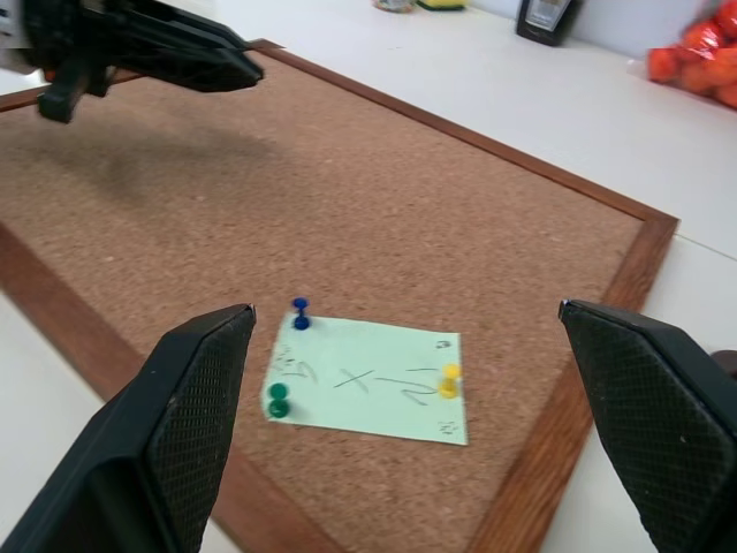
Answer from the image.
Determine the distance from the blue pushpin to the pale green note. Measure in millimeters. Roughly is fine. 42 mm.
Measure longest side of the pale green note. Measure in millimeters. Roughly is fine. 75 mm.
